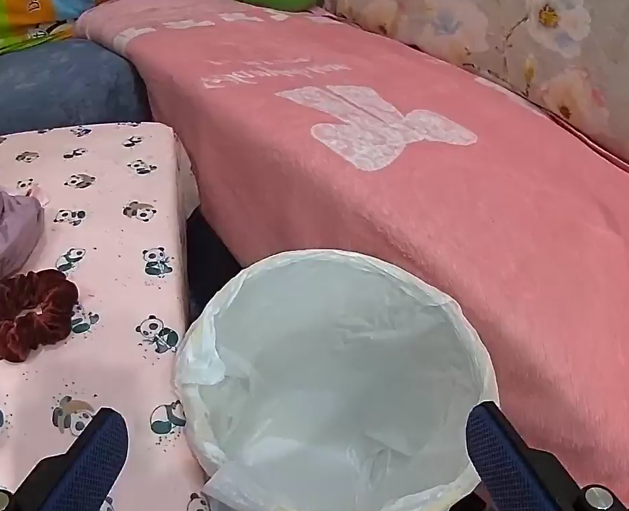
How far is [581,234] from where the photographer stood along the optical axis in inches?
18.14

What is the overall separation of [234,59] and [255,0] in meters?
0.61

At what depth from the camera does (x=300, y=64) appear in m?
0.70

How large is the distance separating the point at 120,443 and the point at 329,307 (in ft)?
1.08

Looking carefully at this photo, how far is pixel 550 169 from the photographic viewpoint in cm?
58.6

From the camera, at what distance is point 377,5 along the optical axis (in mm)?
1034

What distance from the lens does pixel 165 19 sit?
0.84 metres

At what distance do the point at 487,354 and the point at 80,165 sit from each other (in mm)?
488

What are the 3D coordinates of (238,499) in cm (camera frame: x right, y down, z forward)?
(-4.3, 13.9, 20.9)

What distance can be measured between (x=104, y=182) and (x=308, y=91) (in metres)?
0.33

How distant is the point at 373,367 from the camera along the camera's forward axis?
444 mm

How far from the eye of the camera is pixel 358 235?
17.03 inches

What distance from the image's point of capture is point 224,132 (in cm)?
55.1

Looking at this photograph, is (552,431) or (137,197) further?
(137,197)

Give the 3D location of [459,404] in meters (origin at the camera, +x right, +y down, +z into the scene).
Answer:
(0.126, 0.126, 0.332)

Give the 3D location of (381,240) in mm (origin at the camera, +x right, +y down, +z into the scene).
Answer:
(67, -15, 415)

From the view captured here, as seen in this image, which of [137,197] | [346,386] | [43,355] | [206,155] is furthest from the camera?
[206,155]

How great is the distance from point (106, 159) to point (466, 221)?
0.43m

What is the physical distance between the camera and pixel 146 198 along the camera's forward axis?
1.382ft

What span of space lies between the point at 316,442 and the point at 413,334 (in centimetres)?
20.3

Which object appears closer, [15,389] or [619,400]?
[15,389]

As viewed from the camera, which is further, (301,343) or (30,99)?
(30,99)

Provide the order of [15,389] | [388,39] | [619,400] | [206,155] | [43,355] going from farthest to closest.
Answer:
[388,39]
[206,155]
[619,400]
[43,355]
[15,389]
